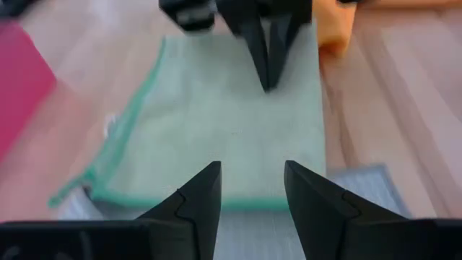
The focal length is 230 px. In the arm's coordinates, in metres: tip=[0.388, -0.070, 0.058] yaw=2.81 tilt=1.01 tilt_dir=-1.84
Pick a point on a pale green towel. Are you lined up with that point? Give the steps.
Pale green towel: pixel (201, 118)
Where the gripper would land if it went straight down: (257, 218)
Gap right in the image ≈ -0.047 m
Gap up in the image ≈ 0.095 m
Image right, in the arm's axes = (cos(yaw), sin(yaw)) = (cos(2.81), sin(2.81)) = (-0.946, 0.326)
Image up, in the arm's axes = (-sin(yaw), cos(yaw)) = (-0.326, -0.946)
Move = gap right · image right + gap up · image up = -0.047 · (-0.946, 0.326) + 0.095 · (-0.326, -0.946) = (0.013, -0.105) m
Target = tip + move = (0.388, -0.070) + (0.013, -0.105) = (0.401, -0.175) m
Distance to move = √(0.013² + (-0.105)²) = 0.106 m
Lined up (within 0.02 m)? 0.106 ≥ 0.02, so no
